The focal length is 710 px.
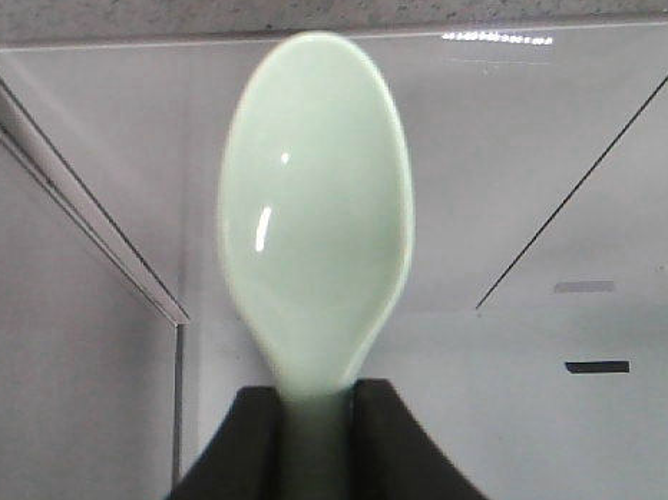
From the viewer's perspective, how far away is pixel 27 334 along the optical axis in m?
0.489

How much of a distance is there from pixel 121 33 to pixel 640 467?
1.051m

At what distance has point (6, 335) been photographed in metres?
0.452

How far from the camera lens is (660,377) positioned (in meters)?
1.167

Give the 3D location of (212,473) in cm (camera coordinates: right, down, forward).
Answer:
(-1.5, 2.8, 8.7)

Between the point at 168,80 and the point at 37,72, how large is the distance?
70 millimetres

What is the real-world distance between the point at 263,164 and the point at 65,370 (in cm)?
50.7

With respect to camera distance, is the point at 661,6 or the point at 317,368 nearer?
the point at 317,368

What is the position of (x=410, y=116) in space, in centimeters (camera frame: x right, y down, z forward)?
(5.0, -8.7, 46.6)

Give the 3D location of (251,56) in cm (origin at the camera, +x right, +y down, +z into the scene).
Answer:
(-4.4, -10.3, 38.0)

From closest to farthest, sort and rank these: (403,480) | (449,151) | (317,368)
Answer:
(403,480) < (317,368) < (449,151)

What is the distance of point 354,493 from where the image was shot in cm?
11.1

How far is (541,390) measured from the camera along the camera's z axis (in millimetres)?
1085

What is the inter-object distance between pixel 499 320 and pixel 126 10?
87.8cm

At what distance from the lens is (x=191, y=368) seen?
1.080 metres

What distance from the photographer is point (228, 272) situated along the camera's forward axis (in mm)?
120

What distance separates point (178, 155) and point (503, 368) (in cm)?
73.6

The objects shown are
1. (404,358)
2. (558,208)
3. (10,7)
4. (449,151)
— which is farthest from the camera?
(404,358)

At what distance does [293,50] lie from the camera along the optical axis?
116mm

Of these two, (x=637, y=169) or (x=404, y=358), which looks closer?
(x=637, y=169)

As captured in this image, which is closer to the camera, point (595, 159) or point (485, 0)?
point (485, 0)

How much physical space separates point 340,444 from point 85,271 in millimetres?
539

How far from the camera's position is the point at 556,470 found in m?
1.084
